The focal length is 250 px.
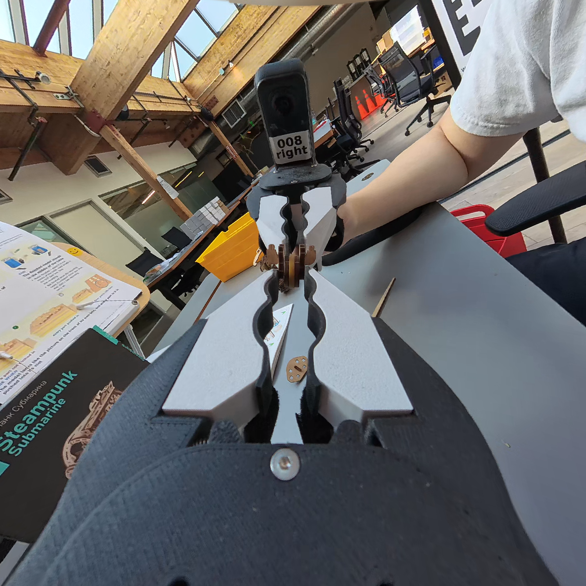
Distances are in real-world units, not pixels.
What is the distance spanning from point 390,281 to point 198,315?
54.9 centimetres

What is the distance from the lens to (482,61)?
275mm

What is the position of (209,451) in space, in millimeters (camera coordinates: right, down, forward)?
(-18, 34, 52)

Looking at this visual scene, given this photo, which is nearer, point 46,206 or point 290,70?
point 290,70

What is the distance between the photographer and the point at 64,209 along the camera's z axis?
422.0 cm

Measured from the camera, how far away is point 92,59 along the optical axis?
342.8 centimetres

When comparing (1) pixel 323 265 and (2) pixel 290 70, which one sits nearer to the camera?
(2) pixel 290 70

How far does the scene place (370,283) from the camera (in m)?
0.324

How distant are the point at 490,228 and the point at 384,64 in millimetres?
3965

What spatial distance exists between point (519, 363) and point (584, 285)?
0.261 metres

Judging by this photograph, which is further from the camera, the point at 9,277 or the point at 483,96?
the point at 9,277

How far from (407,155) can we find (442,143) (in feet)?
0.151

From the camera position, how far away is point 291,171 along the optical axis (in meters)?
0.254

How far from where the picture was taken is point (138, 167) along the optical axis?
4.199 m

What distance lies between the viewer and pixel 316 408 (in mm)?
75

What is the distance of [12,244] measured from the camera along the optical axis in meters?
0.477

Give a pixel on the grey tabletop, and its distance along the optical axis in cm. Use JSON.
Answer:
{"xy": [460, 317], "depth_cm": 21.4}

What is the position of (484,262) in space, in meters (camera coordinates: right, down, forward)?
(0.187, -0.030, 0.240)
